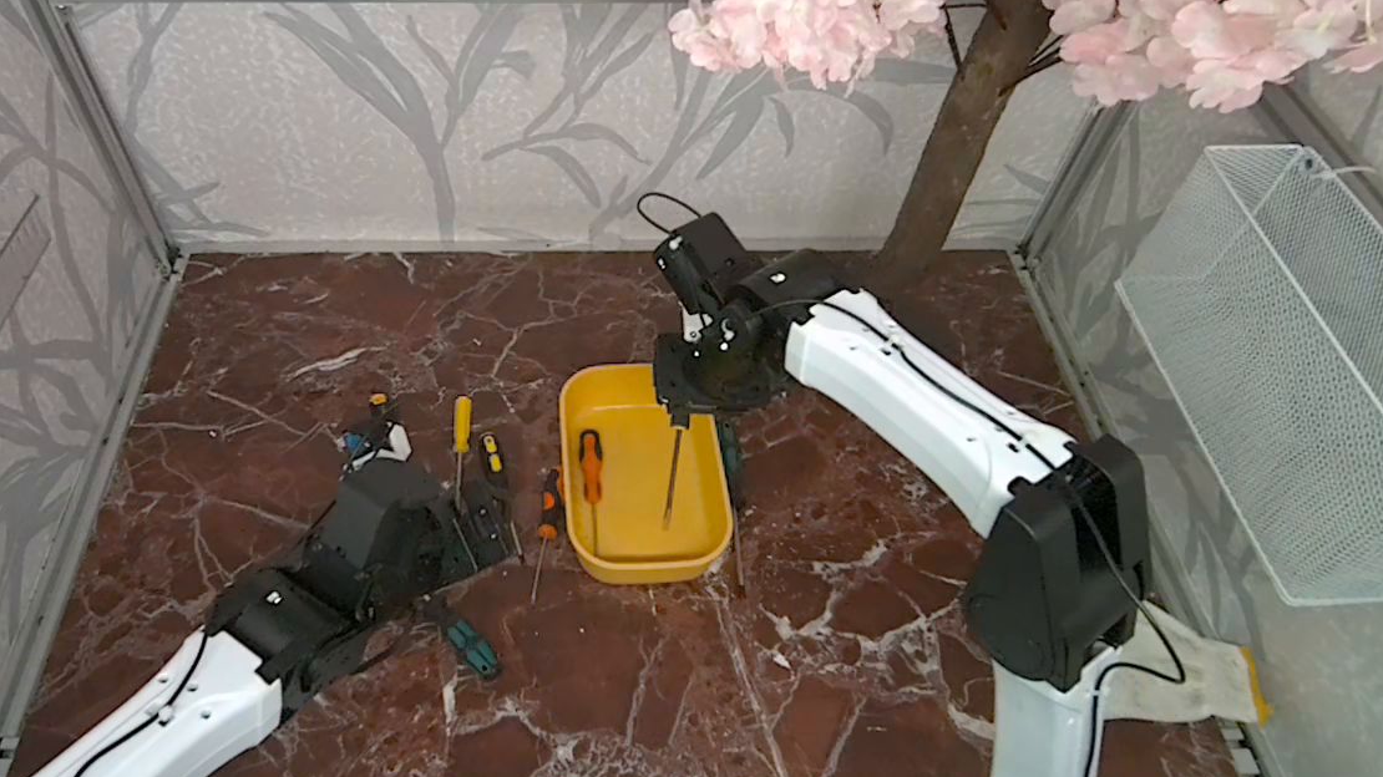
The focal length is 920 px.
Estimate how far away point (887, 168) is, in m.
1.19
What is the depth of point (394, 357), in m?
1.11
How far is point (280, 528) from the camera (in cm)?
97.3
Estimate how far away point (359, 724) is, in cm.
84.3
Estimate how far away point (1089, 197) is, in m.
1.16
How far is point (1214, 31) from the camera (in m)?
0.52
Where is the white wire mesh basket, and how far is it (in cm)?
(1341, 397), 64.3 cm
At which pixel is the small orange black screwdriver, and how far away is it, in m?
(552, 485), 0.985 m
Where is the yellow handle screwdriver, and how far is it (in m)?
(462, 414), 1.047 m
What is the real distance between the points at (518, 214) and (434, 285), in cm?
15.0
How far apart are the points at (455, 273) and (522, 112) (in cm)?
23.4
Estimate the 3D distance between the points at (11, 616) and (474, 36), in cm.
78.7
